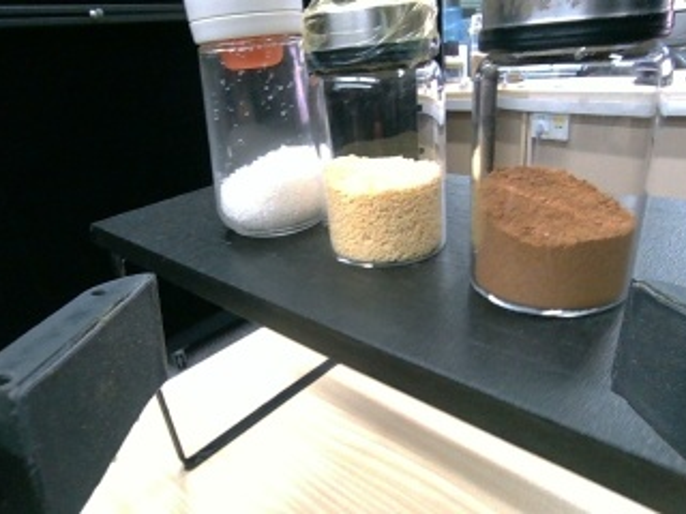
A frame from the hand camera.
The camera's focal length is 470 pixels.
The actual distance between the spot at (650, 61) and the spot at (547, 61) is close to 2.9 cm.
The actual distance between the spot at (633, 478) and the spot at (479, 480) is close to 27.4 cm.
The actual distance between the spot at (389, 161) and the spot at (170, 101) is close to 122.3 cm.
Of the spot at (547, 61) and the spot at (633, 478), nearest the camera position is the spot at (633, 478).
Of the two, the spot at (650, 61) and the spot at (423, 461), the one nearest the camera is the spot at (650, 61).
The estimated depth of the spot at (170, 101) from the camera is 125.0 cm.
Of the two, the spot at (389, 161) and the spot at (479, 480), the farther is the spot at (479, 480).
